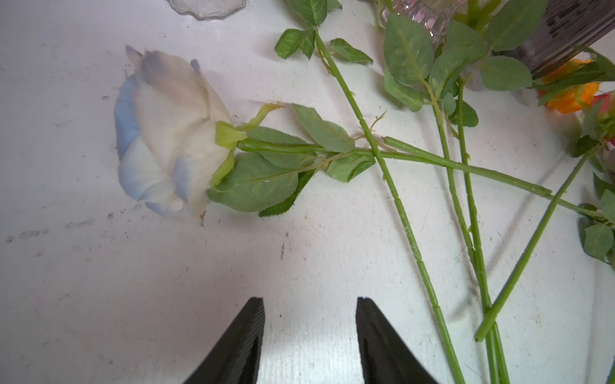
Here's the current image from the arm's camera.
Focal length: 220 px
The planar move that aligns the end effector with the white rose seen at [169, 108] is 57 mm to the left and 76 mm up.
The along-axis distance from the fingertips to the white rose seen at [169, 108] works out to 31 mm.
